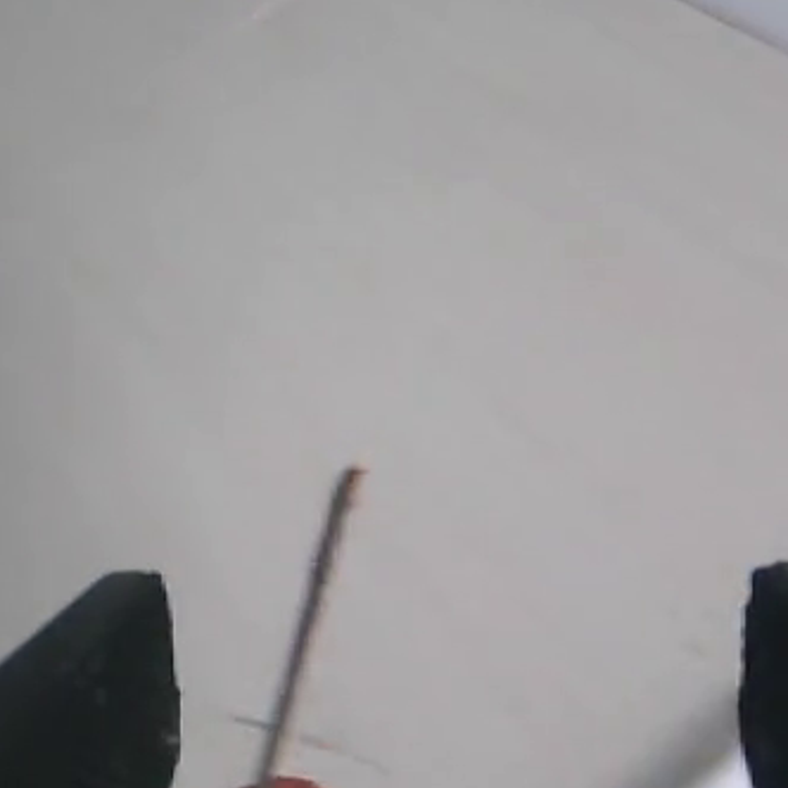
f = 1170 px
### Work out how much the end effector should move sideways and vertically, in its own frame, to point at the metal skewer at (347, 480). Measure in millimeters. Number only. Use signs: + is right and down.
-37, 147

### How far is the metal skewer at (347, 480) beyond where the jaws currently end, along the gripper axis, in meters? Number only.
0.317

